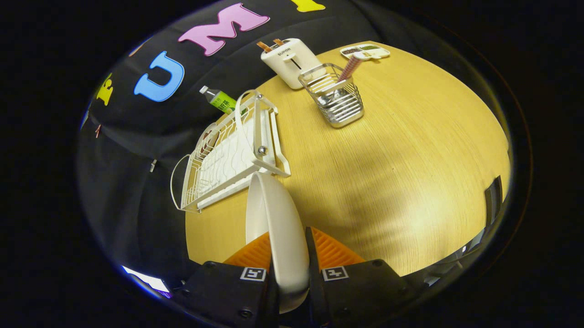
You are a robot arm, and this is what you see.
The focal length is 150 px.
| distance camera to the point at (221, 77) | 495 mm |
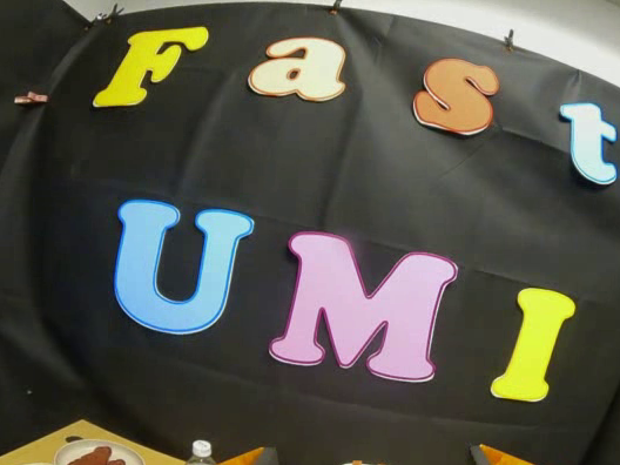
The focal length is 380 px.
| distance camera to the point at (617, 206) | 751 mm |
